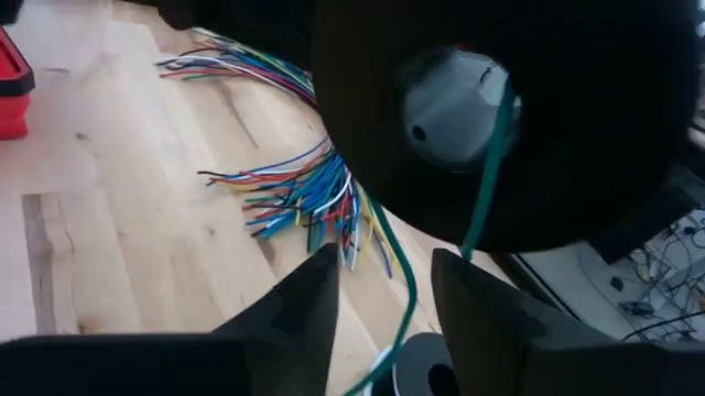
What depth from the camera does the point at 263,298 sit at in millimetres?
70

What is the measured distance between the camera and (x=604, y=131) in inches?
2.42

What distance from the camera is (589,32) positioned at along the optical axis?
0.055 m

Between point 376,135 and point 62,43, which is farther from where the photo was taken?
point 62,43

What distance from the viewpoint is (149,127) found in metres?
0.315

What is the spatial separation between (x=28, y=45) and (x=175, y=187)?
214 millimetres

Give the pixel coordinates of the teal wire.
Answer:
[412, 295]

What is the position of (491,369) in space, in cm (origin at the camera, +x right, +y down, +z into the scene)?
(2.7, 3.3, 6.9)

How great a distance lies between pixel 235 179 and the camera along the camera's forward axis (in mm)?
306

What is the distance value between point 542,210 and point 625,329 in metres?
2.059

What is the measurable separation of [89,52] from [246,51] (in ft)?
0.564

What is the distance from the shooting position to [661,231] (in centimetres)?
189.0

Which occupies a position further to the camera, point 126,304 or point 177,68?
point 177,68

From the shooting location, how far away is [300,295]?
0.071 meters

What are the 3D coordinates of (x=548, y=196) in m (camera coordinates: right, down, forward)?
(0.039, -0.001, 0.071)

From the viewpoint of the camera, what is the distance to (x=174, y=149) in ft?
1.010

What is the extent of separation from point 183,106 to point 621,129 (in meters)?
0.372

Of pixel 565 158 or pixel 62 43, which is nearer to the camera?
pixel 565 158
